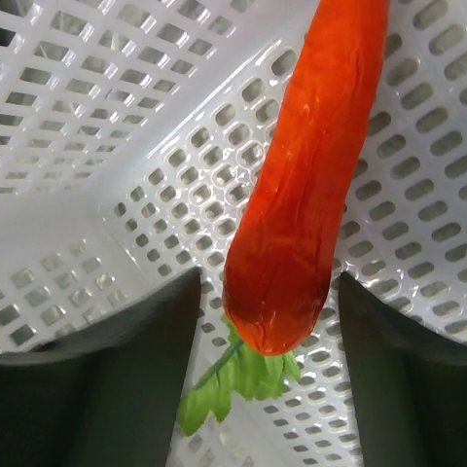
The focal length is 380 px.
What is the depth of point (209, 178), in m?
0.169
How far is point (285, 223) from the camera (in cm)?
12.5
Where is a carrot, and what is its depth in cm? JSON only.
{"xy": [280, 253], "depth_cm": 12.7}
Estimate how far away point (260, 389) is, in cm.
16.9
